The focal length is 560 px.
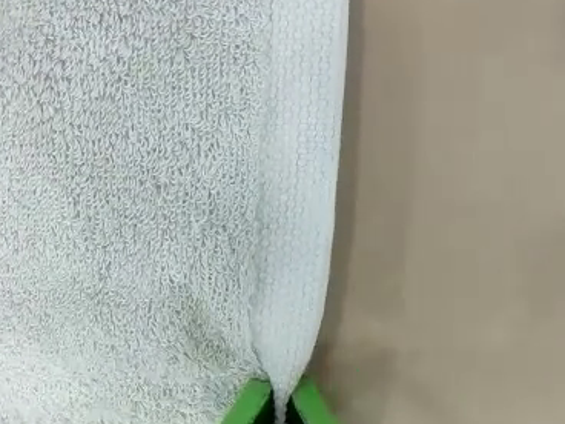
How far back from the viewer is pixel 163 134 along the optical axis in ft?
0.43

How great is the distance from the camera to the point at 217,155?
0.13 meters

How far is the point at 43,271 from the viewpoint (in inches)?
5.50

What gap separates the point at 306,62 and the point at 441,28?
0.111 ft

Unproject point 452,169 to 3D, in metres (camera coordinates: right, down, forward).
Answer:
(0.042, -0.011, 0.135)

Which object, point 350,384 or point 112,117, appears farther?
point 350,384

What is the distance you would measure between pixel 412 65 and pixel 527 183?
0.142 feet

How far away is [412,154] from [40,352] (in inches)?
4.53

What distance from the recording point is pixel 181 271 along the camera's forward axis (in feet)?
0.46

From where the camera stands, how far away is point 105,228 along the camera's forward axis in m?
0.14

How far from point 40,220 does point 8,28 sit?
5.0cm

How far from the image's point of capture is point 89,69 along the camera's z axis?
0.13 meters

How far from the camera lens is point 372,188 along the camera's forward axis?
0.14 metres

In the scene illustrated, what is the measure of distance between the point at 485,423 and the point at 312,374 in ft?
0.19

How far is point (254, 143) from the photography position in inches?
5.19

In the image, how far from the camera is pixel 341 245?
5.50 inches

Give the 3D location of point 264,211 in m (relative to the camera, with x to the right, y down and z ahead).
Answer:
(-0.004, 0.000, 0.137)

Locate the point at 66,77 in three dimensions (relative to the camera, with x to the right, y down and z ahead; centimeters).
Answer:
(-5.2, -3.3, 12.7)

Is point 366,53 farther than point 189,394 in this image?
No

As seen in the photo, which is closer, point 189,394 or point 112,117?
point 112,117
